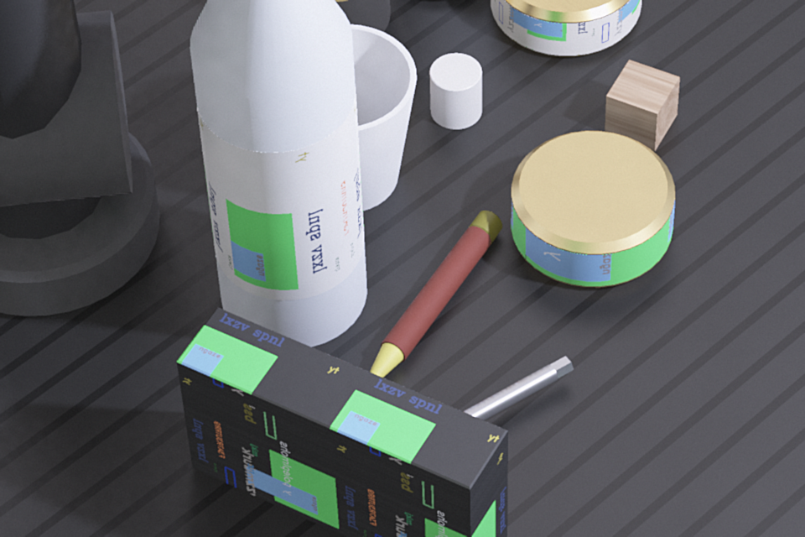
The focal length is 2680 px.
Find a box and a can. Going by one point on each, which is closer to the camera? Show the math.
Box: pixel (337, 439), depth ≈ 123.7 cm
Can: pixel (592, 208), depth ≈ 138.2 cm
Depths: 123.7 < 138.2
Closer to the camera: box
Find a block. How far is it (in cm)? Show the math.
Pixel: (642, 104)
Edge pixels: (628, 137), (655, 69)
Size in pixels = √((655 − 628)² + (137 − 69)²) = 73 px
True size ≈ 3.9 cm
Depth = focal length × true size ÷ size in pixels = 2680 × 3.9 ÷ 73 = 143.2 cm
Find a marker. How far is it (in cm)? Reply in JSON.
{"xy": [437, 292], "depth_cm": 137.7}
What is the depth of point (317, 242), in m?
1.31
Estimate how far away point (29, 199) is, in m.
1.34
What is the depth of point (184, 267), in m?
1.41
